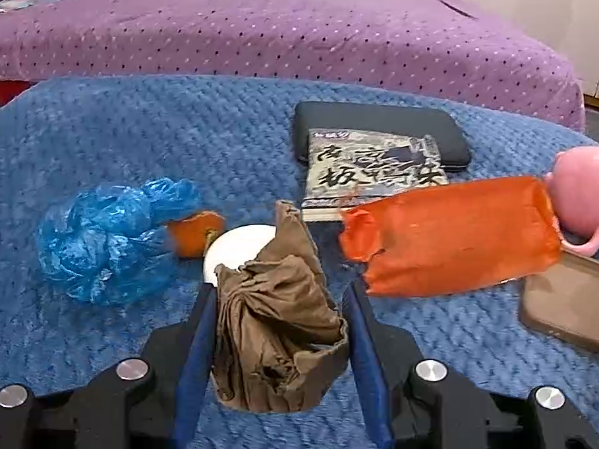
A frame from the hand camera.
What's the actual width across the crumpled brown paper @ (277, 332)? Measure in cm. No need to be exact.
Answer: I'd put it at 3 cm.
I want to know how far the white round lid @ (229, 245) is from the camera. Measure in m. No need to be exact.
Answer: That's 0.22 m.
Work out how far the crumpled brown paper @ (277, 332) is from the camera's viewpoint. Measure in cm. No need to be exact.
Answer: I'd estimate 10 cm.
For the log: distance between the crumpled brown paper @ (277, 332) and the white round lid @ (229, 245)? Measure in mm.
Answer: approx 130 mm
